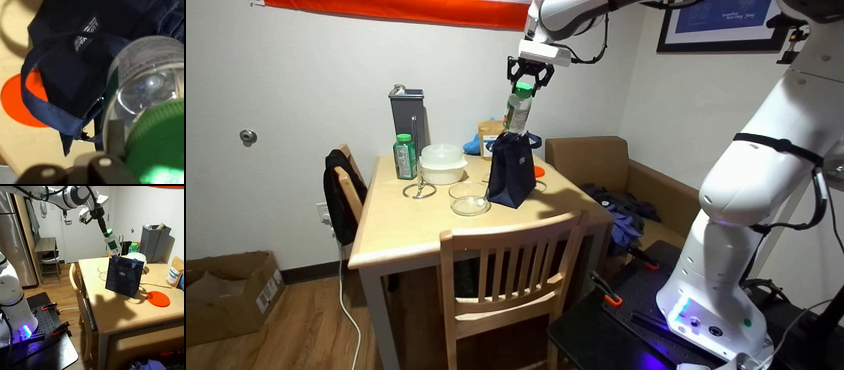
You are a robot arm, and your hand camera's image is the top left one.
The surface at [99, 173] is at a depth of 0.115 m.
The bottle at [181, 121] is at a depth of 0.141 m.
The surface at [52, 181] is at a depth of 0.111 m.
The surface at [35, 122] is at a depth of 0.778 m.
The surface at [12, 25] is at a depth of 0.614 m.
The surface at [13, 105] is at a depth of 0.738 m.
